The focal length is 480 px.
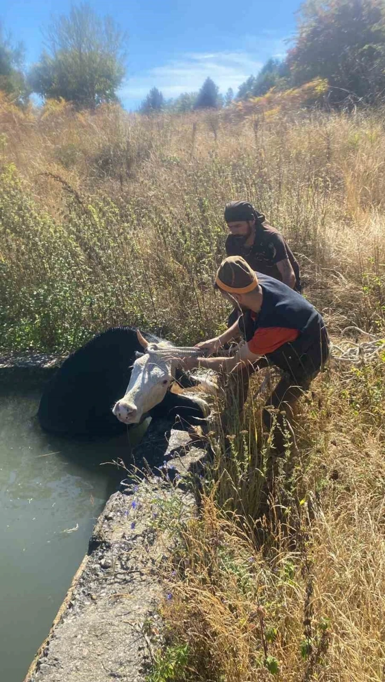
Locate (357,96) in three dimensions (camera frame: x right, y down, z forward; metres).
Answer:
(3.80, -5.64, 10.98)

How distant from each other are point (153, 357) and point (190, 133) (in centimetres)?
980

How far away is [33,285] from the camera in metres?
6.17

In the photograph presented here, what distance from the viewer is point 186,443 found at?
142 inches

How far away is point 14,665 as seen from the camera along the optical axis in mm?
2596

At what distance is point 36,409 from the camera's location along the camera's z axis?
203 inches

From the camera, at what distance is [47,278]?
6.06 m

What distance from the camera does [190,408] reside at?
3967 millimetres

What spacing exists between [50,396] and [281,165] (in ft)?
17.8

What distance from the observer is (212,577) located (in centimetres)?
225

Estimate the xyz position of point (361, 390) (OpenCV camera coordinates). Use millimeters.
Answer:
(1256, 365, 3535)

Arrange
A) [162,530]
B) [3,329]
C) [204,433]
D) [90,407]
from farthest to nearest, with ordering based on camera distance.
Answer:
[3,329] → [90,407] → [204,433] → [162,530]

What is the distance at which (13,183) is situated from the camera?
7082 mm

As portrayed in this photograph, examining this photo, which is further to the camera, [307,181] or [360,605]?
[307,181]

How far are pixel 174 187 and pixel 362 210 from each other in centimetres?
300

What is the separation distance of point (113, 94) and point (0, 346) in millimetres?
21032

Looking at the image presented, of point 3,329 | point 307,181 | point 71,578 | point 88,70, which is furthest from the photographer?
point 88,70

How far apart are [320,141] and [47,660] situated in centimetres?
916

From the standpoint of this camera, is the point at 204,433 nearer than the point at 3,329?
Yes

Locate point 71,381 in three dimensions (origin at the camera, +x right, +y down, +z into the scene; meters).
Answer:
(-1.21, 0.40, 4.76)

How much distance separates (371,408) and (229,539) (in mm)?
1536

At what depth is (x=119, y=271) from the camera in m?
5.77

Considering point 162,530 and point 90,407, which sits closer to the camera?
point 162,530
